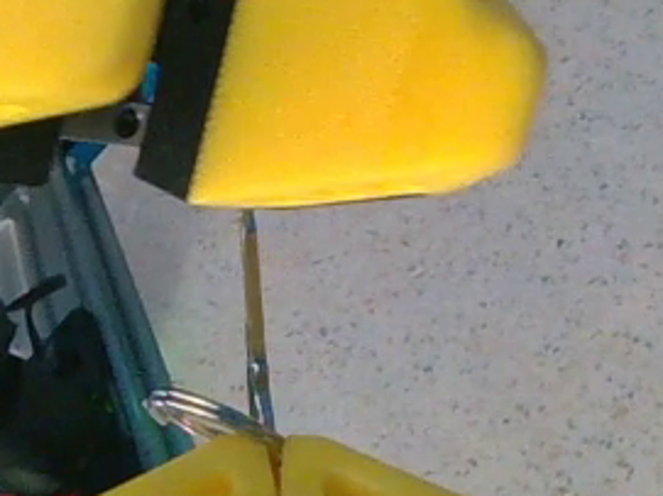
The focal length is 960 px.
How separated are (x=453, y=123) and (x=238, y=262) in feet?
1.366

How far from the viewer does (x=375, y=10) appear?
125mm

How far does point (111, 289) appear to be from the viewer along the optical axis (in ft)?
1.980

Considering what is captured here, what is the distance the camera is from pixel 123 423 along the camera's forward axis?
52.2 cm

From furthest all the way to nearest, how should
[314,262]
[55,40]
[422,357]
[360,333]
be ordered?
1. [314,262]
2. [360,333]
3. [422,357]
4. [55,40]

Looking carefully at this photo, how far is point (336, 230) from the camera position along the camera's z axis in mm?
490

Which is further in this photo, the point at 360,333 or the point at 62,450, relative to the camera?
the point at 62,450

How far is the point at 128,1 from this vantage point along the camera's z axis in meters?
0.069

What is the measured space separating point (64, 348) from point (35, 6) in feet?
1.789

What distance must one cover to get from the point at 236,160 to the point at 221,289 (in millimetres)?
395

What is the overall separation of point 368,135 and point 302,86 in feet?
0.039

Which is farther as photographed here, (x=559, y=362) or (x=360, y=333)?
(x=360, y=333)

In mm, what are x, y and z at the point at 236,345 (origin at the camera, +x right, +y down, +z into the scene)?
(-50, 49, 498)

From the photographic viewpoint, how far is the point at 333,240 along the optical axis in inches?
19.16

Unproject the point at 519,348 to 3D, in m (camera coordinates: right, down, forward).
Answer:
(0.072, 0.038, 0.384)

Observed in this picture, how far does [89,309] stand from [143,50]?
0.555 meters

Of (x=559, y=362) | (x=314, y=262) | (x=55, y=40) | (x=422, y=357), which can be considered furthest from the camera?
(x=314, y=262)

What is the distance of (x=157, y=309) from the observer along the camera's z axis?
56.1 centimetres

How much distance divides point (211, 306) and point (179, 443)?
0.248ft

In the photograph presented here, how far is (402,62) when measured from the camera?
0.408 ft

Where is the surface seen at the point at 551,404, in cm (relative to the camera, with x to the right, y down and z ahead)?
(7.9, 5.6, 36.3)

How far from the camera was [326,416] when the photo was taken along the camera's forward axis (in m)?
0.433
